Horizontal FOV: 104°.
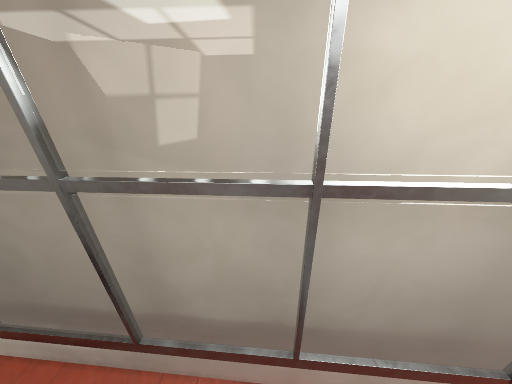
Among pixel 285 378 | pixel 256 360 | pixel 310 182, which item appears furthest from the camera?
pixel 285 378

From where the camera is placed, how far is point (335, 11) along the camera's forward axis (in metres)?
0.46

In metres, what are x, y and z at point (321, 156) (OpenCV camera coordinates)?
(0.198, -0.107, 0.606)

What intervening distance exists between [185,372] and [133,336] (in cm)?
94.1

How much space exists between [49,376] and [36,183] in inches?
86.97

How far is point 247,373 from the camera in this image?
1.66m

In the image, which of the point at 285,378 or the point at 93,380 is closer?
the point at 285,378

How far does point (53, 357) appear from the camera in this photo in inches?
73.28

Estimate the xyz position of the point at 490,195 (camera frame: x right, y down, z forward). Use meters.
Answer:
(0.722, 0.011, 0.618)

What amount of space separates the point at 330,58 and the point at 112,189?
32.13 inches

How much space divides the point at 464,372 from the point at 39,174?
93.92 inches

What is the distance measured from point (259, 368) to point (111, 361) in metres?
1.33

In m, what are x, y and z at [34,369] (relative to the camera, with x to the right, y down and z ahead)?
(-2.024, 1.622, 1.835)

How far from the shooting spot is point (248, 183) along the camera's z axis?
67.6cm

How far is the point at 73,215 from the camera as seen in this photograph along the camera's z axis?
2.627 ft

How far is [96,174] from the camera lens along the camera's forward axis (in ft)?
3.10

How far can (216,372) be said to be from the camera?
169.9cm

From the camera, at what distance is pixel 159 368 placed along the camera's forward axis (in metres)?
1.76

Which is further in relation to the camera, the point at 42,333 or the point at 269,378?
the point at 269,378

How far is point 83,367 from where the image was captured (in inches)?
72.47

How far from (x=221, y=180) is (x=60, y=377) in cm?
256.5

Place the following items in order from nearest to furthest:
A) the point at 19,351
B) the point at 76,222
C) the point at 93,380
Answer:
the point at 76,222
the point at 93,380
the point at 19,351

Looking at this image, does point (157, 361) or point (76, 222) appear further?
point (157, 361)
